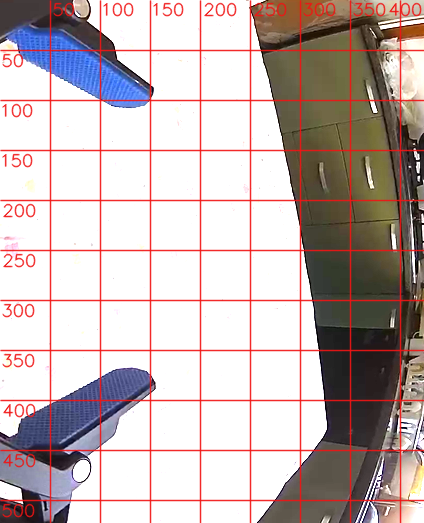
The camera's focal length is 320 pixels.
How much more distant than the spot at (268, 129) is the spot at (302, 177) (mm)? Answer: Something like 1145 mm.
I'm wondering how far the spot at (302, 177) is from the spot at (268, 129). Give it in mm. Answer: Looks like 1233 mm.
